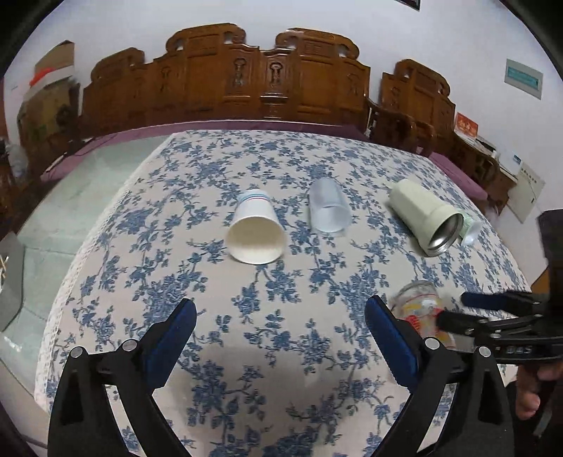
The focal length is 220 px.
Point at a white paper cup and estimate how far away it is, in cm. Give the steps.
Pixel: (255, 232)
Opposite edges: (232, 220), (285, 237)
Span in the image = sqrt((285 - 232)**2 + (237 - 220)**2) = 56 px
Physical span ~ 6.3 cm
Distance = focal length * physical span / span in the image = 220 * 6.3 / 56 = 24.8 cm
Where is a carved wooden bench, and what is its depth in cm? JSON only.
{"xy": [225, 81], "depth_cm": 101.8}
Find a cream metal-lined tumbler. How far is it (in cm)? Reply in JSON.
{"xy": [424, 218], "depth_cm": 28.0}
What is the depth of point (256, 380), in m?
0.168
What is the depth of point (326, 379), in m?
0.172
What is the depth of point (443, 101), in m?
1.032
